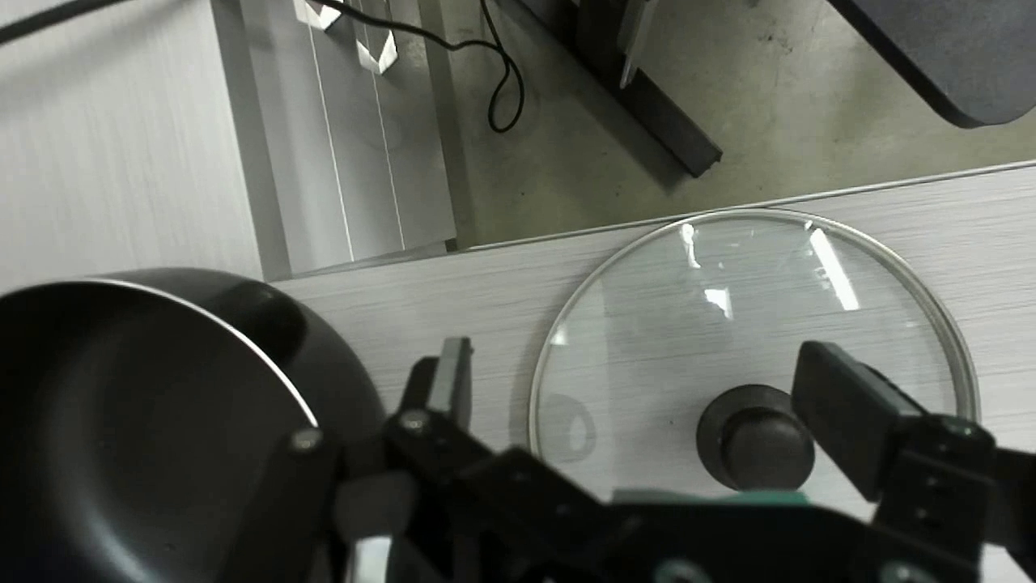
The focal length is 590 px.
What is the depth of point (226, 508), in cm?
39.8
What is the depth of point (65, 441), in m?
0.386
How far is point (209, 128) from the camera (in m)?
0.369
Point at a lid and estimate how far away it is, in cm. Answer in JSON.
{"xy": [685, 325], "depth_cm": 35.9}
